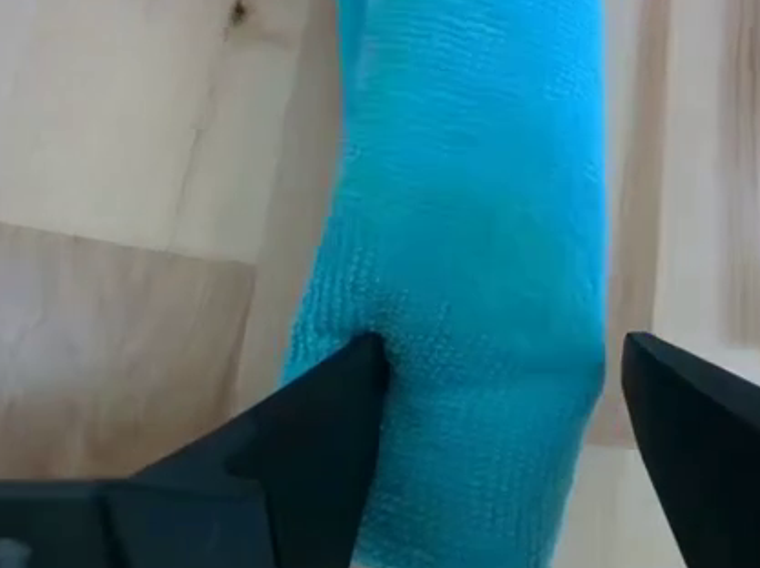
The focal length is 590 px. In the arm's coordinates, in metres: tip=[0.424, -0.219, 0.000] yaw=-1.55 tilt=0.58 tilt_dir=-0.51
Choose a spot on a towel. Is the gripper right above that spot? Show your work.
Towel: at (460, 268)
Where the gripper would land: (497, 362)
Offset right in the picture ≈ -0.010 m
Offset up in the picture ≈ 0.017 m
Picture right, in the arm's axes = (cos(yaw), sin(yaw)) = (cos(-1.55), sin(-1.55)) = (0.021, -1.000)
Picture up, in the arm's axes = (-sin(yaw), cos(yaw)) = (1.000, 0.021)
Move = offset right × picture right + offset up × picture up = -0.010 × (0.021, -1.000) + 0.017 × (1.000, 0.021) = (0.017, 0.010) m
Goal = tip + move = (0.424, -0.219) + (0.017, 0.010) = (0.441, -0.209) m
Distance to move = √(0.017² + 0.010²) = 0.01972 m
Lined up (within 0.02 m)? 0.01972 < 0.02, so yes
